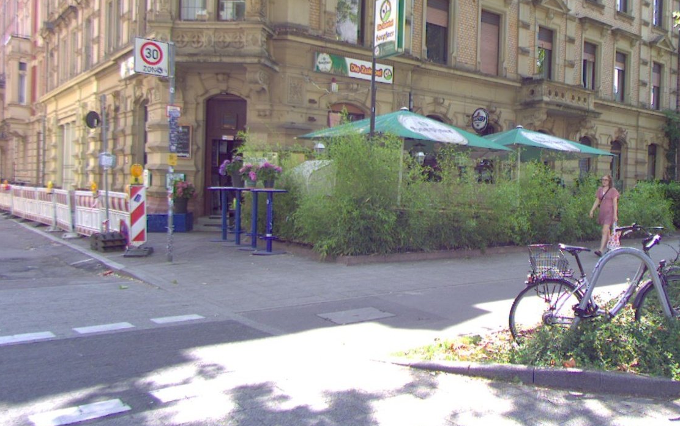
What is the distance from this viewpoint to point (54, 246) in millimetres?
14094

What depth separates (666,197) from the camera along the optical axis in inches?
760

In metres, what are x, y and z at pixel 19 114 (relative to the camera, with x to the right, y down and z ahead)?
(-17.76, -5.36, 36.70)

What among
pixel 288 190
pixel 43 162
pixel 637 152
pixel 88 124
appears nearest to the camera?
pixel 288 190

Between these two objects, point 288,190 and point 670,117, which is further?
point 670,117

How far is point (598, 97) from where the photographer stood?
2370 centimetres

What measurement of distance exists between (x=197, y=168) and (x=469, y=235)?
803cm

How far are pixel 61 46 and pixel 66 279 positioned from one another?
23.8m

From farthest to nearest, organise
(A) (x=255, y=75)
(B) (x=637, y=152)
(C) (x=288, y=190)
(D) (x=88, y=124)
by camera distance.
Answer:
1. (B) (x=637, y=152)
2. (D) (x=88, y=124)
3. (A) (x=255, y=75)
4. (C) (x=288, y=190)

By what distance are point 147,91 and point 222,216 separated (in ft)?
14.2

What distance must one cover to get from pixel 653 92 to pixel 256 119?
68.3 ft

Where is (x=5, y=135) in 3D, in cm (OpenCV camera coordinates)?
(-2297, -523, 4557)

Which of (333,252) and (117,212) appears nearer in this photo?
(333,252)

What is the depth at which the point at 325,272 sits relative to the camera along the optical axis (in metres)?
9.42

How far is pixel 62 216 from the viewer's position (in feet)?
53.7

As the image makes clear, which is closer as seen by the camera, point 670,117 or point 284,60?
point 284,60

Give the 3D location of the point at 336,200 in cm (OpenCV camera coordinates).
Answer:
(-5, -23, 1129)

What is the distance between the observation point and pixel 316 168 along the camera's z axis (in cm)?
1259

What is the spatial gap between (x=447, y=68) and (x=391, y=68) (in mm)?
2390

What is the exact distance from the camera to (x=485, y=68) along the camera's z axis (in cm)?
2071

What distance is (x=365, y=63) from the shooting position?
17349 mm

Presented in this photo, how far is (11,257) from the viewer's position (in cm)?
1228

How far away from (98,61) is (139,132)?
4.46 metres
